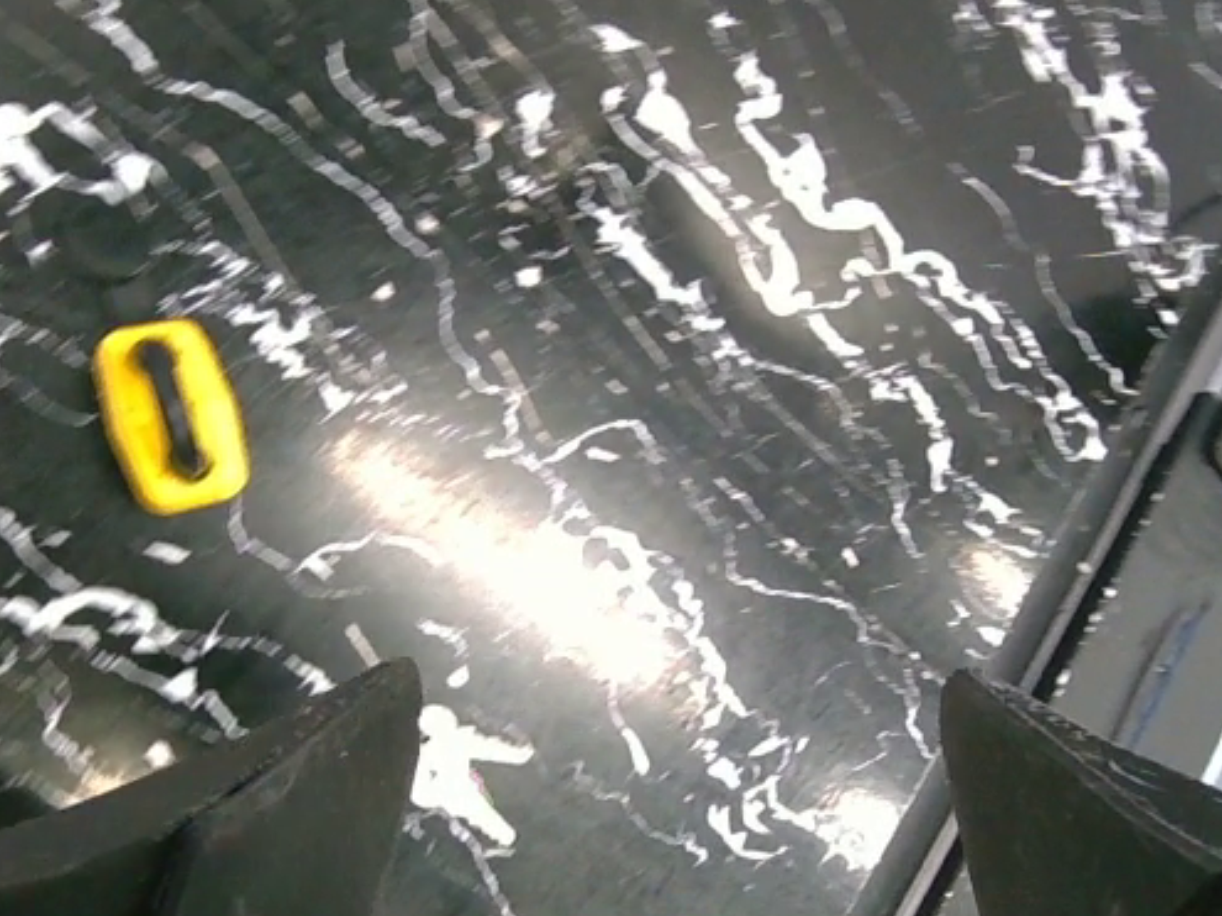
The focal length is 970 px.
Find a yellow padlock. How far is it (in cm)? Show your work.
Location: (169, 403)
Endpoints: (145, 323), (197, 506)
Size in pixels = √((197 − 145)² + (506 − 323)²) = 190 px
True size ≈ 5.2 cm
Depth = focal length × true size / size in pixels = 970 × 5.2 / 190 = 26.5 cm
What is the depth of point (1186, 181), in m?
0.476
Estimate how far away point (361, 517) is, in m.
0.304
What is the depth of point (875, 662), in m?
0.402
